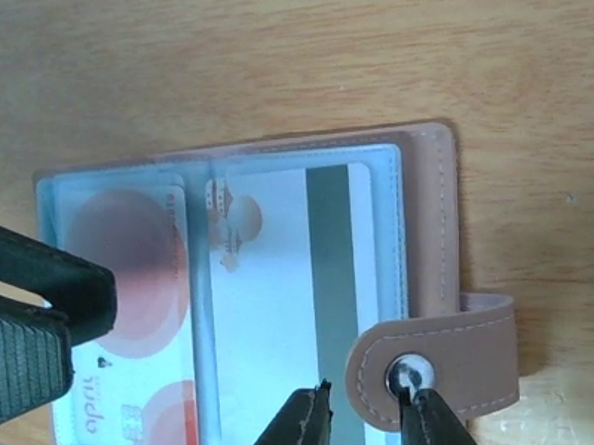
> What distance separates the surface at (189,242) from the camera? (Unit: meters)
Approximately 0.174 meters.
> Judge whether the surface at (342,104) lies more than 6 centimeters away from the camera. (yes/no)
Yes.
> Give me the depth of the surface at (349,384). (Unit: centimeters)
Approximately 10.3 centimeters.
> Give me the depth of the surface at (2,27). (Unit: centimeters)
Approximately 23.8 centimeters.
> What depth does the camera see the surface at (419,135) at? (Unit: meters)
Approximately 0.139 meters.
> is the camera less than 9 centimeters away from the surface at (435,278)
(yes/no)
No.
